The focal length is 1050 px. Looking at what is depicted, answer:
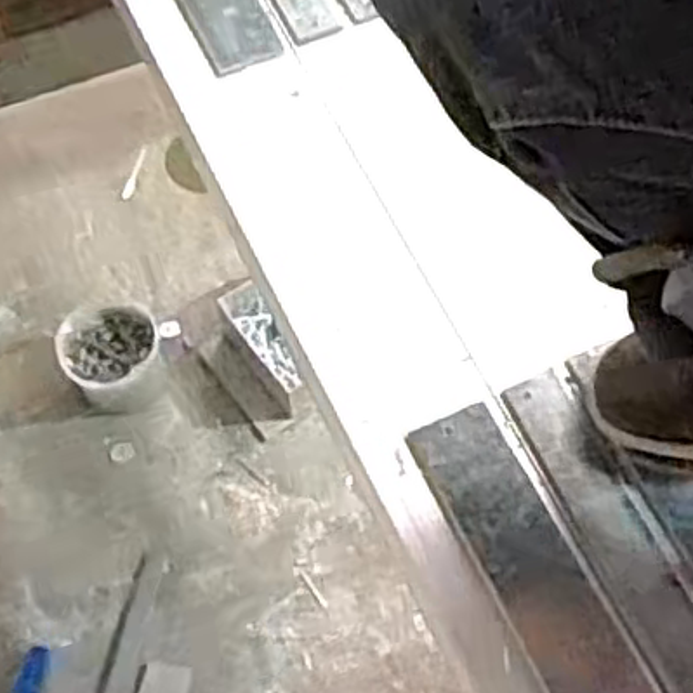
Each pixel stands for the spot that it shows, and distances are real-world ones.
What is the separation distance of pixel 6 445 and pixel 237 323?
321mm

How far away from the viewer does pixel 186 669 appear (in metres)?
1.182

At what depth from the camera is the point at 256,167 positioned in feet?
2.696

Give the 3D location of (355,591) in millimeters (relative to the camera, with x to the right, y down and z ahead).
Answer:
(10, 286, 1215)

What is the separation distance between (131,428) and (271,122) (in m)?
0.597

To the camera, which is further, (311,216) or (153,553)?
(153,553)

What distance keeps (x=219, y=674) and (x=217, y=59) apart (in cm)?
67.2

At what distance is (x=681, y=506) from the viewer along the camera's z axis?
2.170 feet

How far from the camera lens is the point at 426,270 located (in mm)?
777

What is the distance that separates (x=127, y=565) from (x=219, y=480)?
0.479 ft

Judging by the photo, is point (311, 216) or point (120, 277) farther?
point (120, 277)

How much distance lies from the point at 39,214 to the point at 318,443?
0.535 meters

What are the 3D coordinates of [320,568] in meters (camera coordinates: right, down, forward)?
(-0.031, 0.263, 1.236)

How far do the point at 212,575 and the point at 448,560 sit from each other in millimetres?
625

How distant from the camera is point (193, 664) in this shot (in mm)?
1185

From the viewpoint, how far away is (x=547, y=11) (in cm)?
35.7

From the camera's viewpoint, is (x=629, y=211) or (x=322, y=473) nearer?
(x=629, y=211)

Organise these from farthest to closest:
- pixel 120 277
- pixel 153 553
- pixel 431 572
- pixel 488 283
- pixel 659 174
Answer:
pixel 120 277, pixel 153 553, pixel 488 283, pixel 431 572, pixel 659 174

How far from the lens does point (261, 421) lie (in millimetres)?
1318

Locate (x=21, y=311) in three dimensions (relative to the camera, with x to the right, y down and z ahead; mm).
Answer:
(-420, -43, 1409)

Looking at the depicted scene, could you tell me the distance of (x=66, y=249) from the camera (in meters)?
1.460

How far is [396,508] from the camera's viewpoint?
687 mm

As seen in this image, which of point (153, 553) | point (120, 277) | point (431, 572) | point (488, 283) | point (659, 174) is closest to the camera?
point (659, 174)
